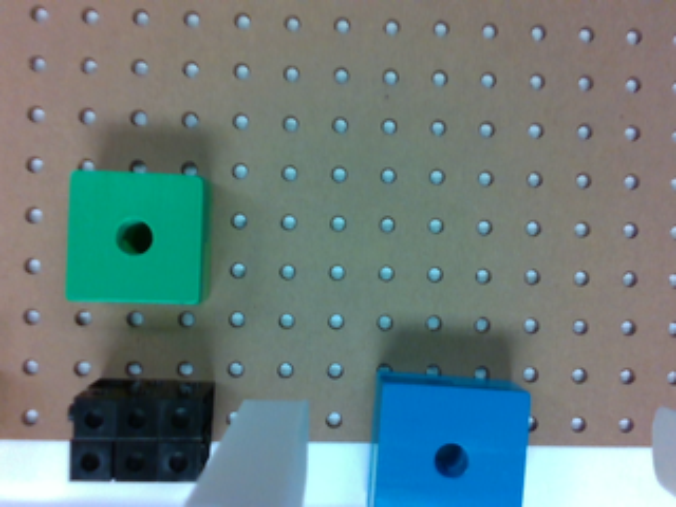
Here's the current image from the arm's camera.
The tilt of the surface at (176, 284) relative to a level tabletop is 1 degree.
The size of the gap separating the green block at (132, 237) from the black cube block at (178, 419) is 43 millimetres.
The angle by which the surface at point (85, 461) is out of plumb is 89 degrees.
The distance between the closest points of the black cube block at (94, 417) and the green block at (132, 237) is 42 millimetres.
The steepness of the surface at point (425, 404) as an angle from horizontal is 0 degrees.
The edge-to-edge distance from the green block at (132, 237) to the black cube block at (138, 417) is 42 millimetres.
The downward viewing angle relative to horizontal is 88 degrees.
